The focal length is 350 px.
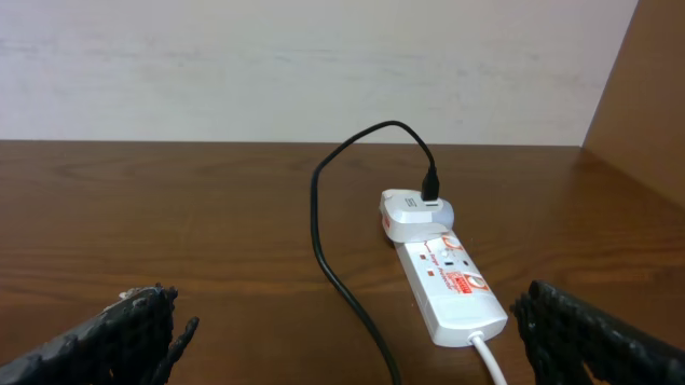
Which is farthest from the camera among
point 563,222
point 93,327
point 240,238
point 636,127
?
point 636,127

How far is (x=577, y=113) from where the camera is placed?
664 millimetres

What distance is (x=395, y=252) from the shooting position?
1.244 ft

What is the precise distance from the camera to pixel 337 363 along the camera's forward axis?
26.3 centimetres

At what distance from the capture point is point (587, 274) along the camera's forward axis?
0.37 metres

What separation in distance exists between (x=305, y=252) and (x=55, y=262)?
244 mm

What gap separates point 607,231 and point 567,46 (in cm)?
33.9

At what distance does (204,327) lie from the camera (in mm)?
284

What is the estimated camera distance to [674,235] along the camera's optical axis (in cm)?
44.3

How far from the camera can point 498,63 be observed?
59.4 centimetres

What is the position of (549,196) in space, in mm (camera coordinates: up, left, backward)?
(-6, -301, -509)

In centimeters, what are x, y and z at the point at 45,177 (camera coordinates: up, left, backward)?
(2.1, 41.0, -47.4)

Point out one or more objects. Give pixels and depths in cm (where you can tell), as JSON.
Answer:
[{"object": "socket", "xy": [448, 279], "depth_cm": 31.3}, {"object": "charger cable", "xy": [319, 252]}, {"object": "wooden side panel", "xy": [639, 85], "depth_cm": 57.3}]

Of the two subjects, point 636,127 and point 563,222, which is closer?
point 563,222

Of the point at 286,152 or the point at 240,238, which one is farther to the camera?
the point at 286,152

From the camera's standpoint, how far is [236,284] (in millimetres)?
326

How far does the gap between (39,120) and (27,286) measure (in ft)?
1.20

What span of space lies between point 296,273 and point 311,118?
333 millimetres
